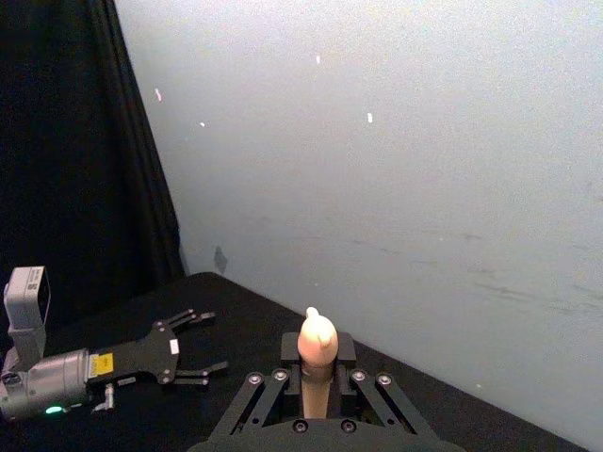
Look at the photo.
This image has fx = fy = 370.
For this image, determine the depth of point (268, 246).
[A] 42.4 centimeters
[B] 73.9 centimeters
Answer:
[B]
Work out how far point (185, 319) is from the camera's viewpoint.
[A] 67.0 centimeters
[B] 134.1 centimeters
[C] 47.4 centimeters
[D] 94.8 centimeters
Answer:
[C]
Estimate the true distance between point (185, 319) and point (268, 246).
[A] 14.6 centimeters
[B] 113.6 centimeters
[C] 57.3 centimeters
[D] 28.9 centimeters
Answer:
[D]
Depth of point (417, 50) from the viewer?
[A] 40.1 centimeters
[B] 18.4 centimeters
[C] 87.5 centimeters
Answer:
[A]
Estimate the real-world distance between point (385, 188) and point (190, 254).
[A] 273.5 centimeters
[B] 70.5 centimeters
[C] 138.9 centimeters
Answer:
[B]
How far does the camera sit from point (385, 188)?
[A] 70.9 centimeters
[B] 49.0 centimeters
Answer:
[B]
Which is closer: point (399, 294), point (190, 254)?
[A] point (190, 254)
[B] point (399, 294)
Answer:
[B]
